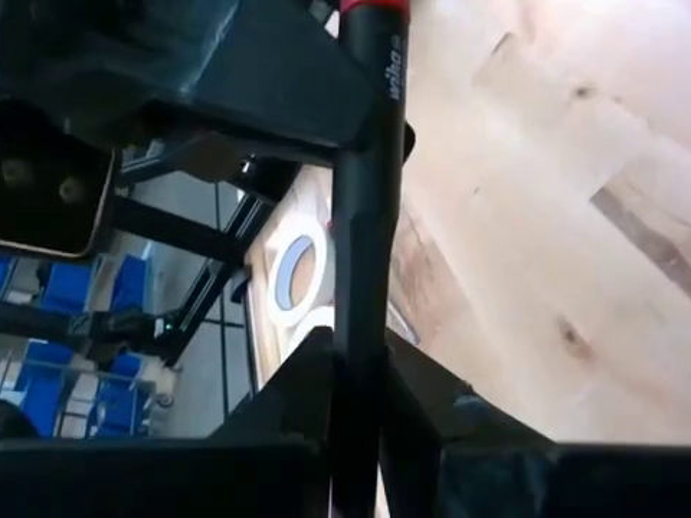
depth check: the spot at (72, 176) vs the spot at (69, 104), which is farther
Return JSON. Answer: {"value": "spot at (72, 176)"}
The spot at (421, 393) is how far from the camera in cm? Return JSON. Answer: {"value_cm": 7.1}
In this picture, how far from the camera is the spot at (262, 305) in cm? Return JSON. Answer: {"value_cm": 56.0}
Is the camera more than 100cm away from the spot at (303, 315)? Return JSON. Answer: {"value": false}
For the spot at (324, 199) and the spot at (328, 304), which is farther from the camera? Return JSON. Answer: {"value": "spot at (324, 199)"}
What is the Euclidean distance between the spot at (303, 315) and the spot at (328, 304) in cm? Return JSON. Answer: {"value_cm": 2.7}
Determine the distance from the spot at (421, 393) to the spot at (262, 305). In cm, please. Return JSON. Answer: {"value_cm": 50.2}
